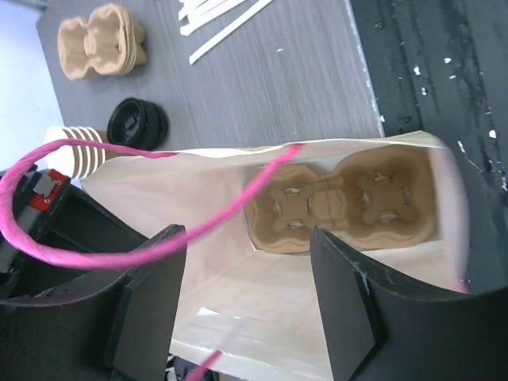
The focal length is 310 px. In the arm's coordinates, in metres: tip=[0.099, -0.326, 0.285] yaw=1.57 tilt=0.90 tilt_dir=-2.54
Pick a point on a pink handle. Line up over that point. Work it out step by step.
Pink handle: at (140, 258)
Spot straight below the gripper: (375, 177)
Gap right in the picture ≈ 0.003 m
Gap up in the picture ≈ 0.007 m (measured in the arm's xy plane; from this camera angle, the point appears below the landing spot)
Picture right, in the arm's axes = (cos(yaw), sin(yaw)) = (cos(1.57), sin(1.57)) = (0.001, 1.000)
Picture up, in the arm's axes = (-sin(yaw), cos(yaw)) = (-1.000, 0.001)
Move = gap right × picture right + gap up × picture up = 0.003 × (0.001, 1.000) + 0.007 × (-1.000, 0.001) = (-0.007, 0.003) m
New position = tip + move = (0.099, -0.326) + (-0.007, 0.003) = (0.092, -0.323) m
Distance to move = √((-0.007)² + 0.003²) = 0.008 m
Lined up already (within 0.02 m)? 0.008 < 0.02, so yes
